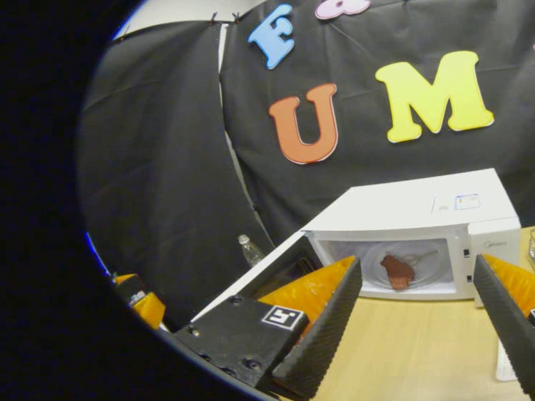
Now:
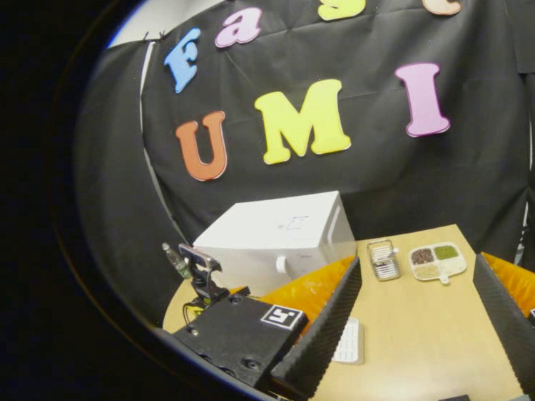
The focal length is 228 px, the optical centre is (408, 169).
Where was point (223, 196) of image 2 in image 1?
[328, 182]
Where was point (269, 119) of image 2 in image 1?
[395, 91]
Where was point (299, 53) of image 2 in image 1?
[424, 23]
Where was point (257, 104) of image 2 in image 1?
[379, 75]
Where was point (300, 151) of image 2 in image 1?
[434, 127]
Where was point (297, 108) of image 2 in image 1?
[429, 80]
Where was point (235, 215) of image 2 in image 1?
[361, 198]
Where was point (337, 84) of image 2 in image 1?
[473, 56]
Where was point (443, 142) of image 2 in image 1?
out of view
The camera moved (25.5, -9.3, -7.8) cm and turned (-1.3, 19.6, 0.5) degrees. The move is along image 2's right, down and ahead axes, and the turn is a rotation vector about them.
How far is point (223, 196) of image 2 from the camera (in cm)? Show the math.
In image 1: (328, 182)
Lens distortion: too large to triangulate
Estimated depth ≈ 75.6 cm
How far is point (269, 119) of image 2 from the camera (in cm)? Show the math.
In image 1: (395, 91)
Lens distortion: too large to triangulate
Estimated depth ≈ 74.2 cm
